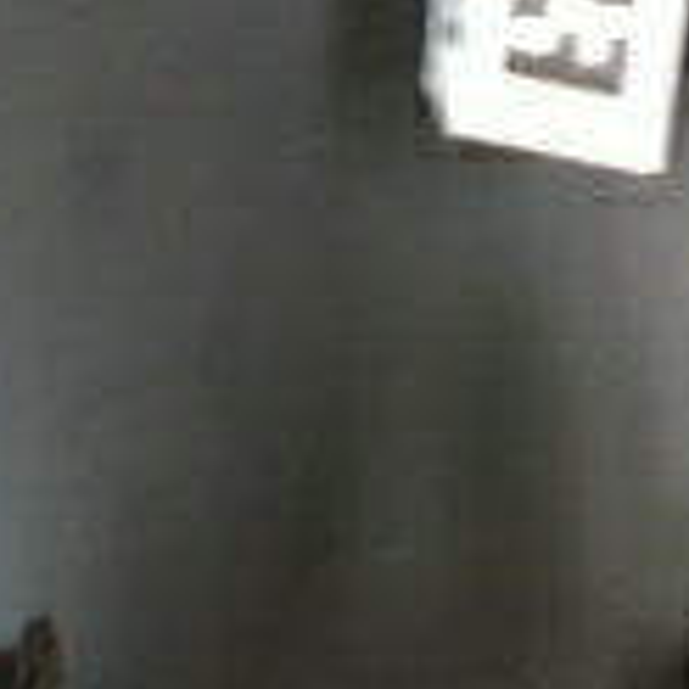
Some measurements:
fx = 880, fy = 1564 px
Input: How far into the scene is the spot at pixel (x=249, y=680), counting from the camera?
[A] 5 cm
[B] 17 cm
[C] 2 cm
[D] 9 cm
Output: B
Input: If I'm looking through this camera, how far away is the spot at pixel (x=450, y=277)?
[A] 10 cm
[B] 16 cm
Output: B
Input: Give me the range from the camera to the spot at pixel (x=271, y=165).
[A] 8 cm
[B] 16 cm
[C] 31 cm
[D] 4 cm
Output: B
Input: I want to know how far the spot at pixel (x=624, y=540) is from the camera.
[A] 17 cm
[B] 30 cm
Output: A
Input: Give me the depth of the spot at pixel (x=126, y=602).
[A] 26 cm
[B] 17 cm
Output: B
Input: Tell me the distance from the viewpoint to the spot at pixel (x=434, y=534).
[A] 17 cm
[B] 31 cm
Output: A
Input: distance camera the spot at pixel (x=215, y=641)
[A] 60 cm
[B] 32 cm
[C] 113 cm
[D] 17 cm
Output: D
